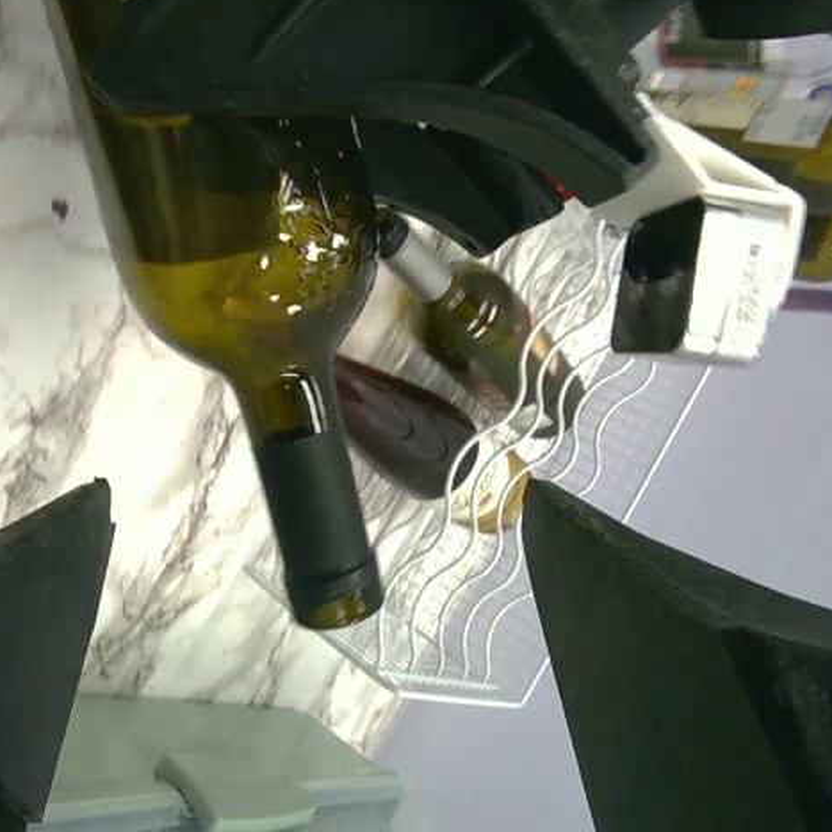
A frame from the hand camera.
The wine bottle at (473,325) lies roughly 33.1 cm from the fingertips.
